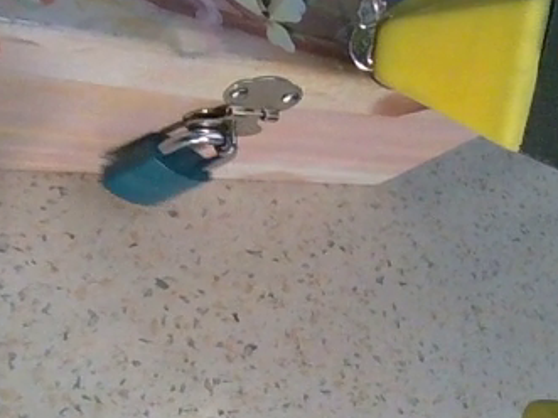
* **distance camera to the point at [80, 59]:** 14.2cm
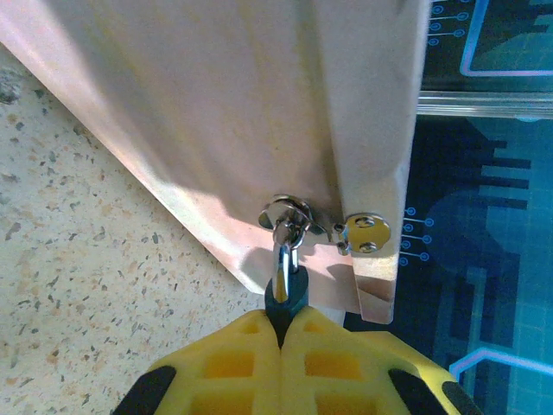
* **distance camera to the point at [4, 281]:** 8.8cm
